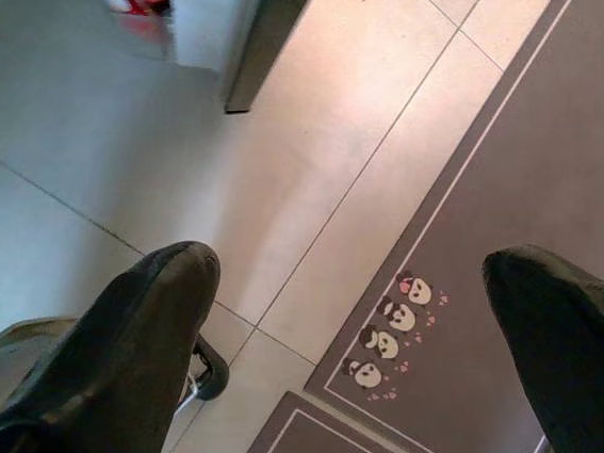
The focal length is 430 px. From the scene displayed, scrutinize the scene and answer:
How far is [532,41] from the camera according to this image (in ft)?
2.43

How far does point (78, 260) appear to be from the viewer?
0.57 meters

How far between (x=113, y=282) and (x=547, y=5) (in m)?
0.92

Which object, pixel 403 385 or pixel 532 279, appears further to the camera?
pixel 403 385

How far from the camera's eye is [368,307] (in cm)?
69.6

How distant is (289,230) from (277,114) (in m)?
0.17

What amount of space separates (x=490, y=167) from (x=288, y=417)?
1.754 ft

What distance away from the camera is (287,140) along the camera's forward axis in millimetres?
635

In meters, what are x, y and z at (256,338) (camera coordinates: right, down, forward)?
(-0.068, 0.164, 0.647)

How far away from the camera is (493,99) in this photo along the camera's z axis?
73.5 cm

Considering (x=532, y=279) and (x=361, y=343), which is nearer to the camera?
(x=532, y=279)

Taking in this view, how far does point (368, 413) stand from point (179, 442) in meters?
0.29

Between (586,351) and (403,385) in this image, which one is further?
(403,385)

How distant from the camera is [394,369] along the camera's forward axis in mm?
707

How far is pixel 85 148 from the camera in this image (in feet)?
1.84

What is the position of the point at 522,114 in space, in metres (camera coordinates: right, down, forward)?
(0.397, -0.202, 0.764)

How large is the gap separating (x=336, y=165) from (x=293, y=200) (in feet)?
0.28

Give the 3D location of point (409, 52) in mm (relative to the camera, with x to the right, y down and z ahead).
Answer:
(170, -275, 675)

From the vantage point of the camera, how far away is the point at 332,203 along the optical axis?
0.66 m

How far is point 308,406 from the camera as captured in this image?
26.74 inches

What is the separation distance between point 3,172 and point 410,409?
68.2cm
